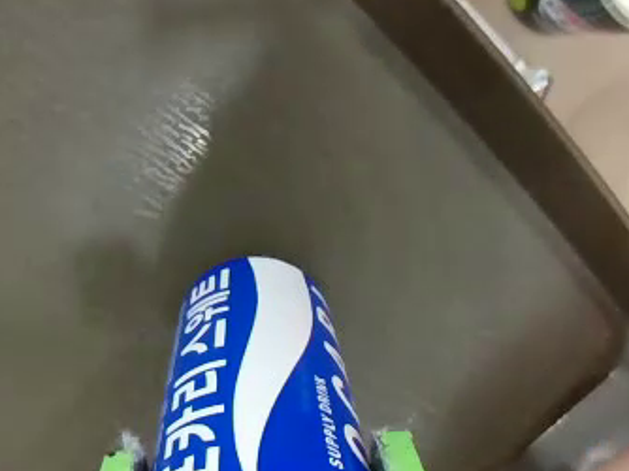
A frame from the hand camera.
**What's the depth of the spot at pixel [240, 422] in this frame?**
~0.125 m

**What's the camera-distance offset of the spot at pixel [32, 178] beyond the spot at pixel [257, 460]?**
~0.107 m

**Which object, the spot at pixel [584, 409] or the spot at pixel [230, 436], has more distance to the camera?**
The spot at pixel [584, 409]

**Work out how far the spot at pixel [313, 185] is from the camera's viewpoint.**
~0.235 m

